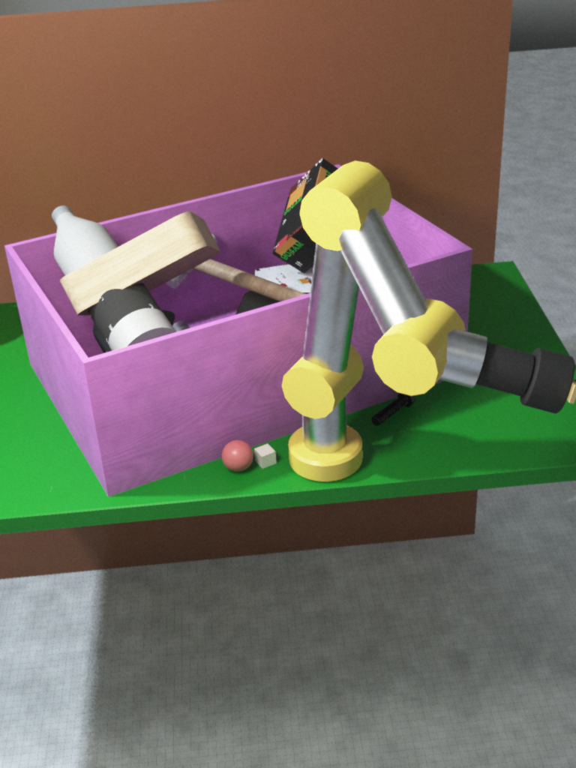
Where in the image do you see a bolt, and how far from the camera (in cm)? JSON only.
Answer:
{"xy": [393, 408], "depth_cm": 154.2}

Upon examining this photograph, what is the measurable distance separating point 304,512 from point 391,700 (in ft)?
1.672

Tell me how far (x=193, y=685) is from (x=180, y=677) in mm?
38

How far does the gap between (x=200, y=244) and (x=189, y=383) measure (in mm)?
192

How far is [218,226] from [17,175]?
0.457 m

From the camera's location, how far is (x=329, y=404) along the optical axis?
1.354 metres

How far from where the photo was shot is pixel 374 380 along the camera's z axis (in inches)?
61.34

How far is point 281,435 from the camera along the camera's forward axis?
1524 millimetres

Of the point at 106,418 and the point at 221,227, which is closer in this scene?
the point at 106,418

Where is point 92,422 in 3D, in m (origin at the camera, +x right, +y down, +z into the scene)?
(-0.260, 0.051, 1.371)

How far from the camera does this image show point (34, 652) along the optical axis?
2307 mm

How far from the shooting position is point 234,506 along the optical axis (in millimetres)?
1426

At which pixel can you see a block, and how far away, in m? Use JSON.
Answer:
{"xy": [265, 456], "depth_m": 1.454}

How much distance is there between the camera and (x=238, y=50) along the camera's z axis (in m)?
1.860

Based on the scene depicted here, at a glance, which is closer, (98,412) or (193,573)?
(98,412)

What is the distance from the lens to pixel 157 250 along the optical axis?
1.406 m

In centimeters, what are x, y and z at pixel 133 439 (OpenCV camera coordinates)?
(-21.1, 7.5, 140.0)

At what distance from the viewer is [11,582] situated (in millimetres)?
2496

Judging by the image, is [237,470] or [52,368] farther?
[52,368]
